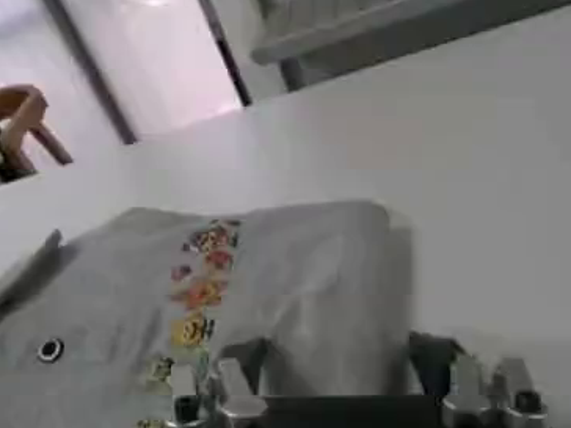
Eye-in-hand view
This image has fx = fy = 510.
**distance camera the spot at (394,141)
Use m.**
0.402 m

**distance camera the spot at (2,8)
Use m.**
1.744 m

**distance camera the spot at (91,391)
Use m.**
0.266 m

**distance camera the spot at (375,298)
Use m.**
0.246 m

